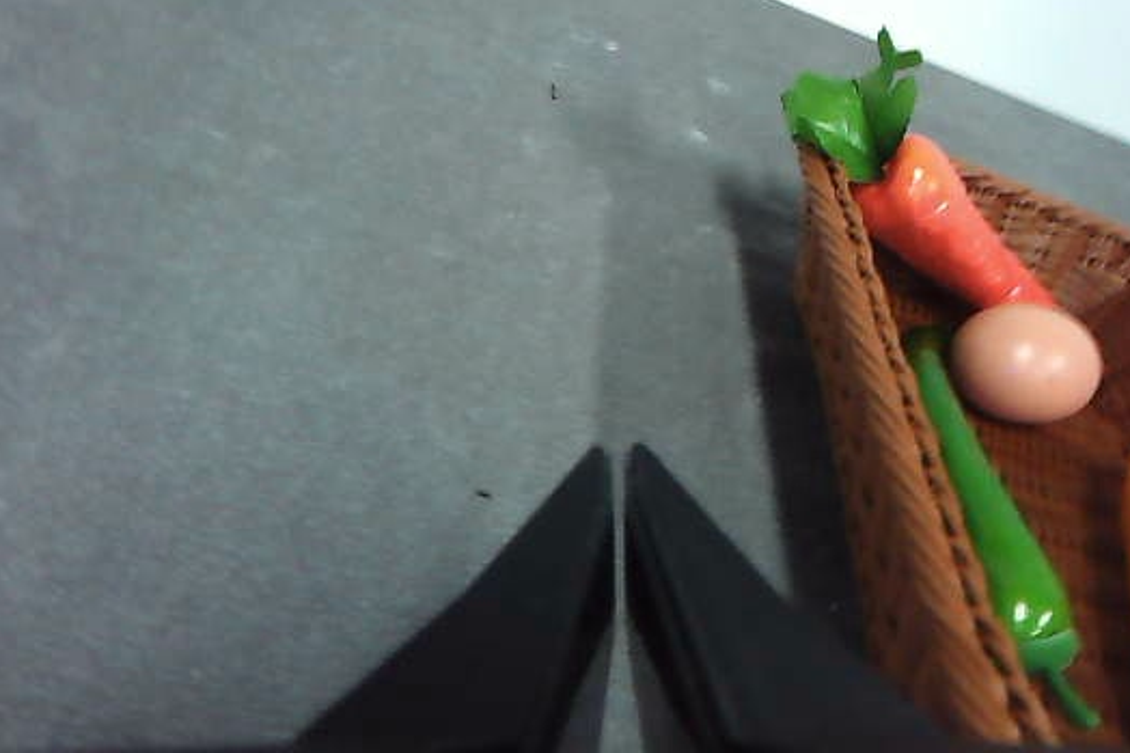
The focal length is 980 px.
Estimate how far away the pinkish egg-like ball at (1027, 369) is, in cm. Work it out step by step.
Actual size ≈ 4.4 cm
Opposite edges: (1027, 305), (1027, 423)
Size in pixels = 423 - 305 = 118 px
Depth = focal length · actual size / size in pixels = 980 · 4.4 / 118 = 36.5 cm
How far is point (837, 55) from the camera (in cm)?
72.3
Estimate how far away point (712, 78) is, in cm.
59.1
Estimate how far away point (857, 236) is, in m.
0.338
